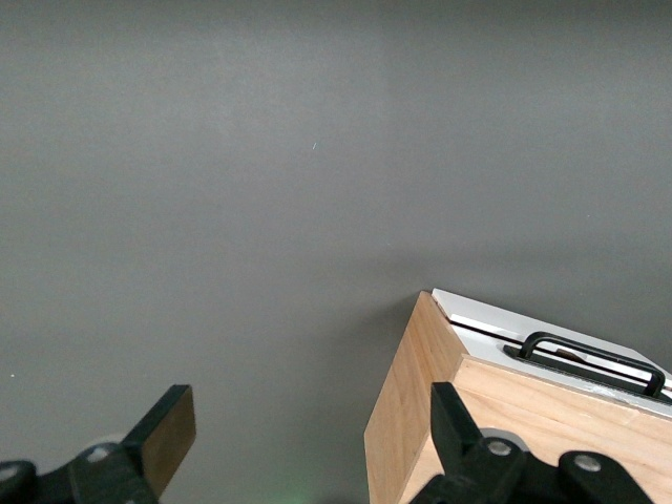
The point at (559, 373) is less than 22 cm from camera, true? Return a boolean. false
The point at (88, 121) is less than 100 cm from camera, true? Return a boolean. true
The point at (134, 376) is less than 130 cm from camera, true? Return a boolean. true
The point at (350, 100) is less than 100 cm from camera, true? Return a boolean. true
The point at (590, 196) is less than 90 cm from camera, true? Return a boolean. true
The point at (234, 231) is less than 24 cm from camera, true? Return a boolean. false
